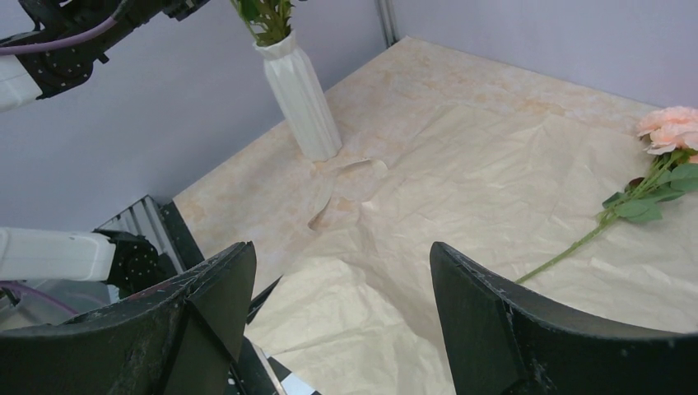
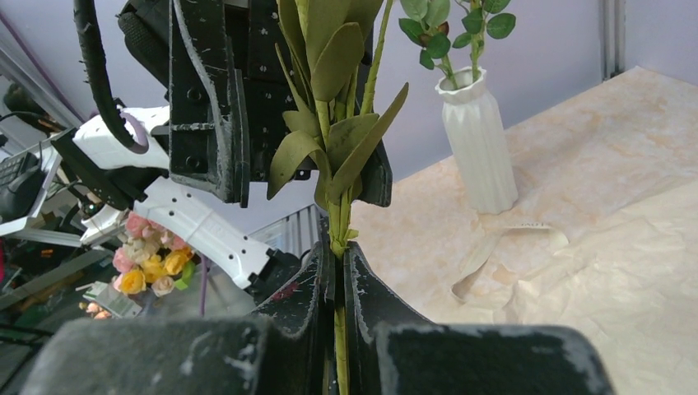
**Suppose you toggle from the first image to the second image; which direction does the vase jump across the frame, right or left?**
right

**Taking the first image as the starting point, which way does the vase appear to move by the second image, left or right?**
right

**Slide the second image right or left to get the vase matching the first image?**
left

